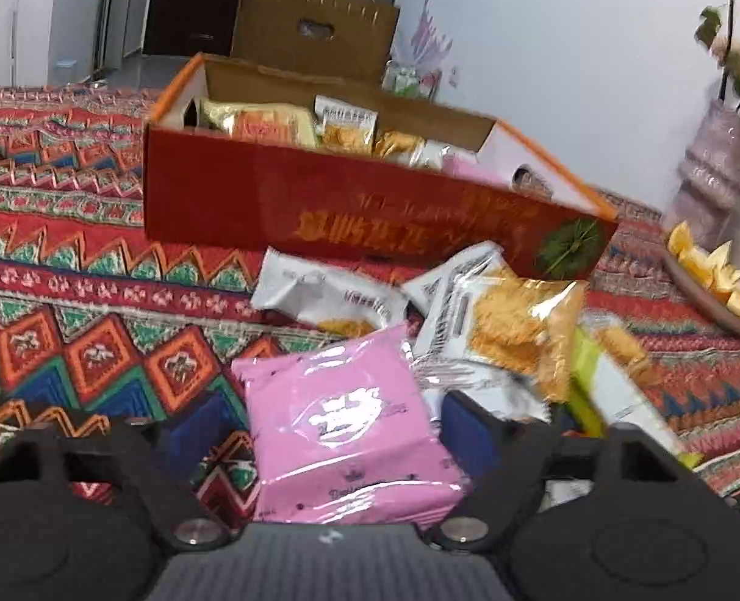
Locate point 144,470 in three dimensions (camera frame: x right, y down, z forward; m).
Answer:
(-0.041, 0.032, 0.073)

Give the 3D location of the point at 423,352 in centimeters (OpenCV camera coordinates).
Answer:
(2.5, 2.4, 21.1)

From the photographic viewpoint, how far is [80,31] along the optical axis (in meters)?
2.117

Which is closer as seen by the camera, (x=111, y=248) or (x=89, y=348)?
(x=89, y=348)

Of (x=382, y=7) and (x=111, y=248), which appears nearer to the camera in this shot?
(x=111, y=248)

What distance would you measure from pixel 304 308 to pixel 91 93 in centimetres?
42.8

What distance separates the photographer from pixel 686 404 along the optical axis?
0.870ft

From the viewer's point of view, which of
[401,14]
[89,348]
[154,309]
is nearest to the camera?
[89,348]

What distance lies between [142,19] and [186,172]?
4.576 m

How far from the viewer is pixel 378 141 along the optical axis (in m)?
0.428

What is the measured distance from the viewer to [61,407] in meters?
0.143

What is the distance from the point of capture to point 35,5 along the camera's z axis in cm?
155.5

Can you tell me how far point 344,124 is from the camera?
0.415 meters

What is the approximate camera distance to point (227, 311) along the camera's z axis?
21.4 cm

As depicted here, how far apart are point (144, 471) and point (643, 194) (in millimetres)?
1041

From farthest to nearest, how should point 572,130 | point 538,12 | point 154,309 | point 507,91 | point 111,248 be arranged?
point 507,91 → point 538,12 → point 572,130 → point 111,248 → point 154,309

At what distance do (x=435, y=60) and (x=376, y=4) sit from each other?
3.408ft

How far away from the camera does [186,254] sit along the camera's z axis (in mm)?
238

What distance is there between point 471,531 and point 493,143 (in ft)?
1.558

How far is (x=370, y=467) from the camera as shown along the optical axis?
0.133 metres

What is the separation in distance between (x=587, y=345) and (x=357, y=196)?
158mm

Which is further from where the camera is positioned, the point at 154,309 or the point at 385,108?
the point at 385,108

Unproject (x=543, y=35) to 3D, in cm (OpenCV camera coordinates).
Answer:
(55.7, -81.0, 116.8)
